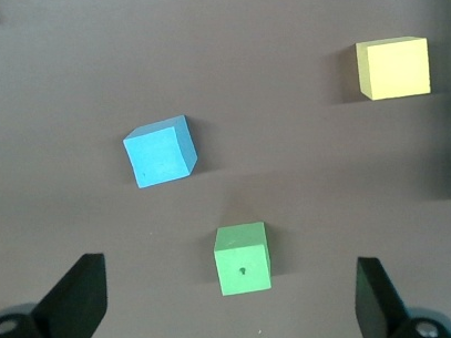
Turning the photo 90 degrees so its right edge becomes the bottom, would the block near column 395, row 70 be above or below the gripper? Below
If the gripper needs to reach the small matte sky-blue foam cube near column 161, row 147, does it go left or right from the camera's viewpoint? Left
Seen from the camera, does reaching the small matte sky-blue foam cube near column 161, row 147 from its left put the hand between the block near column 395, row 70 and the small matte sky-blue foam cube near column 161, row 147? No
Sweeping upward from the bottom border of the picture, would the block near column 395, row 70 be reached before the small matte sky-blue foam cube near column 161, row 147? No
